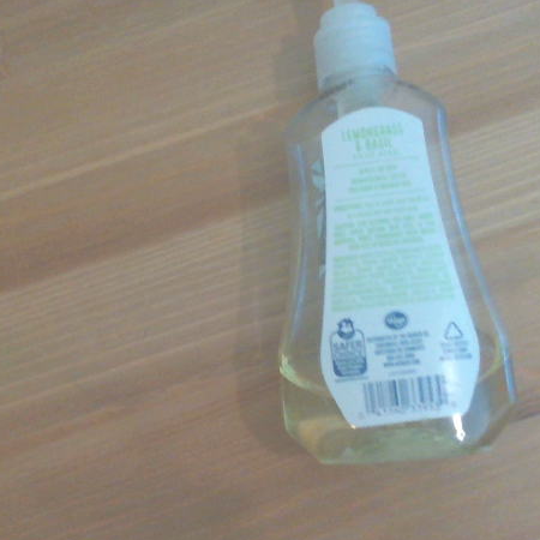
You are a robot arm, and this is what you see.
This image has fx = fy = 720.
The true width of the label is 4.0 cm.
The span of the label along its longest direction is 10.1 cm.
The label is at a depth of 22.3 cm.
